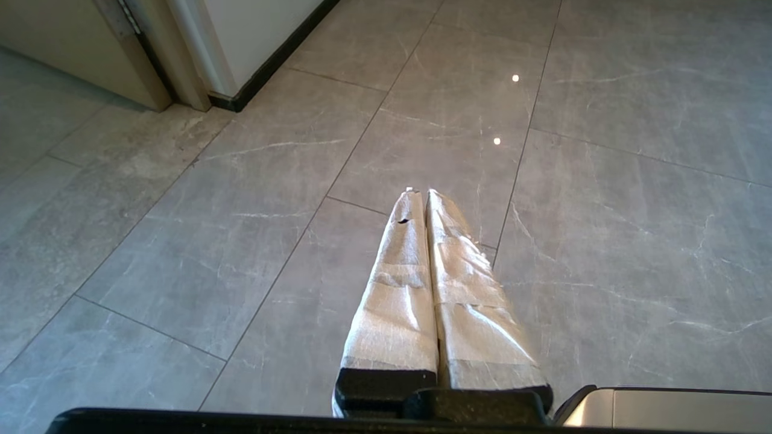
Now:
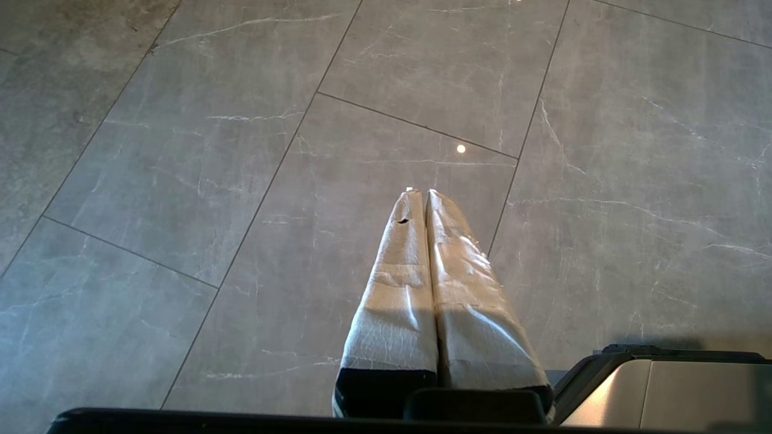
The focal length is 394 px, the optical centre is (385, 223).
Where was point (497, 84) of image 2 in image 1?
[475, 191]
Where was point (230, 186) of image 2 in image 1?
[247, 270]
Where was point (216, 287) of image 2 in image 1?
[224, 360]
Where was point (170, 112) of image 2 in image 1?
[201, 210]
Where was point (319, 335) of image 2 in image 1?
[319, 407]
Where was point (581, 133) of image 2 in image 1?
[548, 229]
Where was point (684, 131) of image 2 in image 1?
[634, 228]
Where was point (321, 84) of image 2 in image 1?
[330, 189]
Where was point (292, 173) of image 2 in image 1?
[301, 260]
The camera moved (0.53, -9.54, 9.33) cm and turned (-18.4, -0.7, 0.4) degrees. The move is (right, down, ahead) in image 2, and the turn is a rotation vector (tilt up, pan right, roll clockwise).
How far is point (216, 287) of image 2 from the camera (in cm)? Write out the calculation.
Same point in image 1: (224, 360)
Lens distortion: small
Without the rotation = (224, 360) rotated by (18.4, 0.7, -0.4) degrees = (239, 229)
Shift in y = 229 - 287 = -58 px
Pixels from centre = 229 - 223 = 6 px
Depth = (focal length * move down - pixels from centre * move ahead) / shift = (394 * (-9.54) - 6 * 9.33) / (-58) = (-3758.76 - 55.98) / (-58) = -3814.74 / (-58) = 65.8 cm
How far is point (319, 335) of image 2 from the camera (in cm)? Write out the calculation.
Same point in image 1: (319, 407)
Lens distortion: small
Without the rotation = (319, 407) rotated by (18.4, 0.7, -0.4) degrees = (330, 269)
Shift in y = 269 - 335 = -66 px
Pixels from centre = 269 - 223 = 46 px
Depth = (focal length * move down - pixels from centre * move ahead) / shift = (394 * (-9.54) - 46 * 9.33) / (-66) = (-3758.76 - 429.18) / (-66) = -4187.94 / (-66) = 63.5 cm
